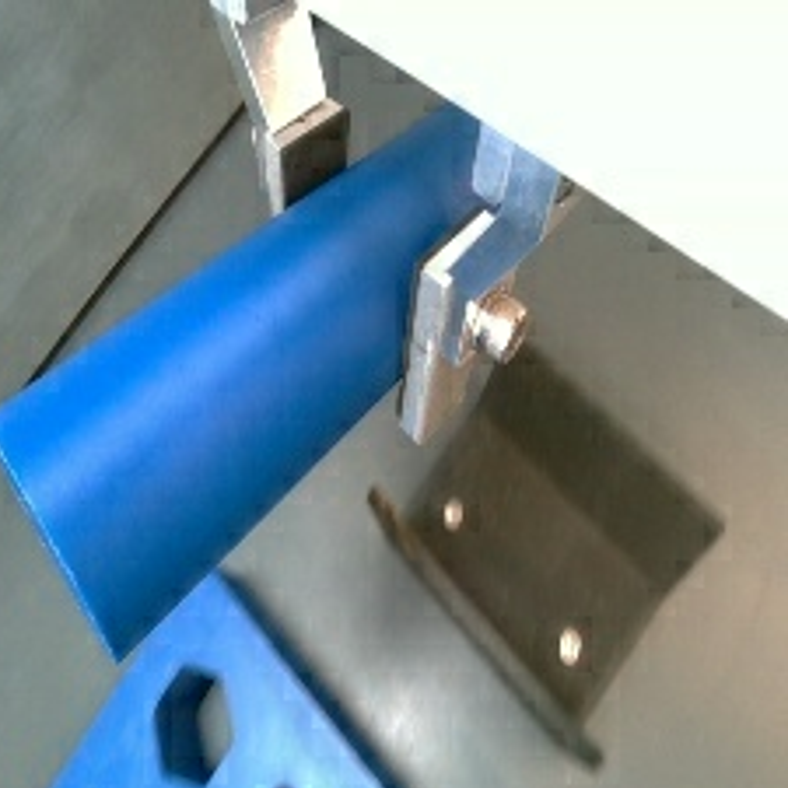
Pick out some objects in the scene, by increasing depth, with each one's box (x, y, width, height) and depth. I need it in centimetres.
1. metal bracket: [399, 126, 175, 319], 11.4 cm
2. metal bracket: [210, 0, 140, 214], 13.8 cm
3. metal bracket: [368, 347, 353, 420], 29.0 cm

